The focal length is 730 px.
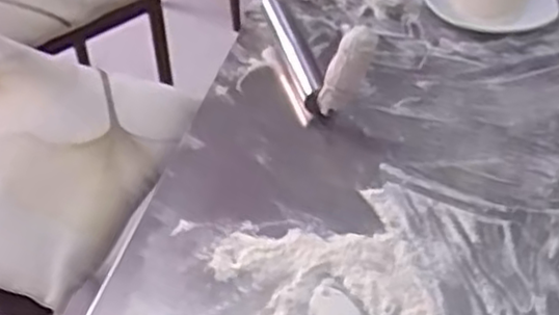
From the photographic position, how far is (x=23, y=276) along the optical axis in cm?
83.7

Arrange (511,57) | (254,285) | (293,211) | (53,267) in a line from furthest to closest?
(511,57), (53,267), (293,211), (254,285)

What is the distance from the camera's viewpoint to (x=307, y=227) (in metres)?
0.70

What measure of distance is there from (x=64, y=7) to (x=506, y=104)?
29.09 inches

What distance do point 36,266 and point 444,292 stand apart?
1.482 ft

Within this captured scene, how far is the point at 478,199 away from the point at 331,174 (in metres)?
0.15

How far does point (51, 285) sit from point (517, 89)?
0.58 meters

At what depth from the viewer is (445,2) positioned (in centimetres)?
101.7

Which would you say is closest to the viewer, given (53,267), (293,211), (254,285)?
(254,285)

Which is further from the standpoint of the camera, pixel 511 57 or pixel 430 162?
pixel 511 57

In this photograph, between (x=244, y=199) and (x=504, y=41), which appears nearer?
(x=244, y=199)

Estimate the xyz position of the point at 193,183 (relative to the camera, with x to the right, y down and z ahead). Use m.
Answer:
(-0.085, 0.027, 0.761)

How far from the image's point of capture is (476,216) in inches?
27.87

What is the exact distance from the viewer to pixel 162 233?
0.70m

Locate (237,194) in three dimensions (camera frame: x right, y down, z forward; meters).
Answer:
(-0.041, 0.038, 0.744)

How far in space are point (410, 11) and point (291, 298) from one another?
0.50 m

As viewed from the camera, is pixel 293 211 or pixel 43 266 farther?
pixel 43 266

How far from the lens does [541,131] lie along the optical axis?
80.0 centimetres

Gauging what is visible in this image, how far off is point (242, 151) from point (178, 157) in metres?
0.07

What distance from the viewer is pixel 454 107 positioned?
2.759 feet

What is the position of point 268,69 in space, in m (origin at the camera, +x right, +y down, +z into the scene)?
(-0.011, -0.105, 0.893)

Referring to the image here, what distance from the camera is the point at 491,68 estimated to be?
90.1cm

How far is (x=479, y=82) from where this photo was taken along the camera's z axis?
873mm
